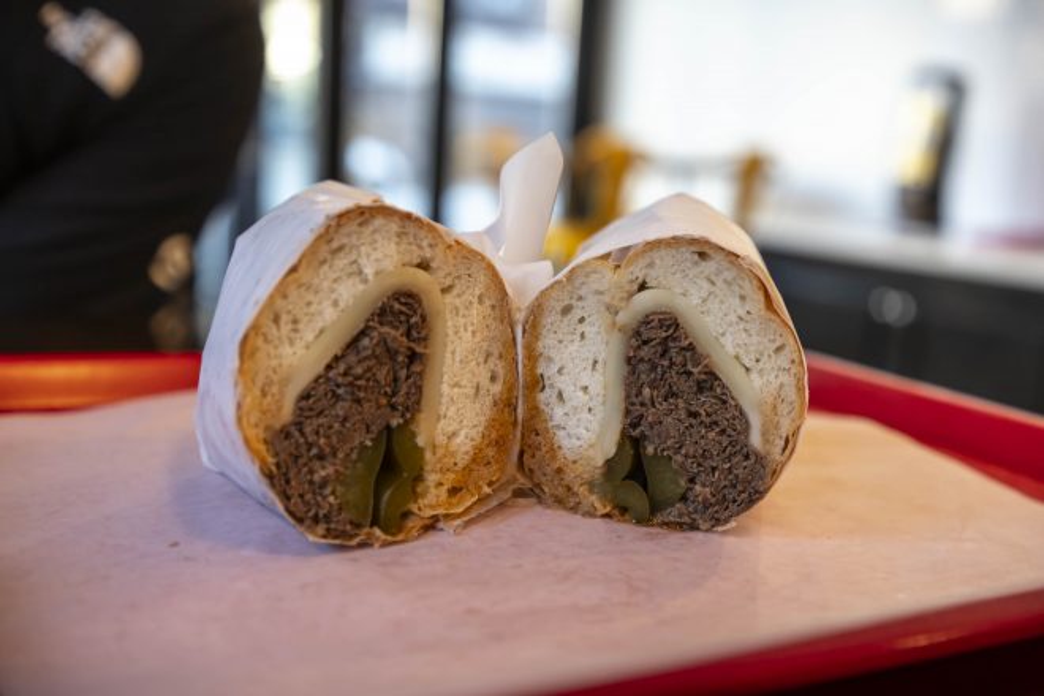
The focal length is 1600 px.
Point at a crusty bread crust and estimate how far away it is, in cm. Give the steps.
Pixel: (483, 350)
Edge pixels: (318, 233), (486, 492)
Apparent span = sqrt((486 - 318)^2 + (492 - 233)^2) = 309 px
Physical span ≈ 8.4 cm
Distance from the camera = focal length * physical span / apparent span = 1600 * 8.4 / 309 = 43.5 cm
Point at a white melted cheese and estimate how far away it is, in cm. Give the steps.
Pixel: (356, 323)
Edge pixels: (283, 391), (445, 313)
Apparent span = sqrt((445 - 283)^2 + (391 - 313)^2) = 180 px
Physical span ≈ 4.7 cm
Distance from the camera = focal length * physical span / apparent span = 1600 * 4.7 / 180 = 41.8 cm
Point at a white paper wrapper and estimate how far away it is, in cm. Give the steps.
Pixel: (288, 249)
Edge pixels: (200, 378), (560, 166)
Apparent span = sqrt((560 - 200)^2 + (378 - 166)^2) = 418 px
Physical span ≈ 11.0 cm
Distance from the camera = focal length * physical span / apparent span = 1600 * 11.0 / 418 = 42.1 cm
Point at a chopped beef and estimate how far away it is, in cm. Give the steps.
Pixel: (348, 410)
Edge pixels: (288, 511), (418, 299)
Apparent span = sqrt((418 - 288)^2 + (511 - 299)^2) = 249 px
Physical span ≈ 6.4 cm
Distance from the camera = focal length * physical span / apparent span = 1600 * 6.4 / 249 = 41.1 cm
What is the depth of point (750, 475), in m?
0.436
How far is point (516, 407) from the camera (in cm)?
45.6
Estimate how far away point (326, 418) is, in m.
0.412
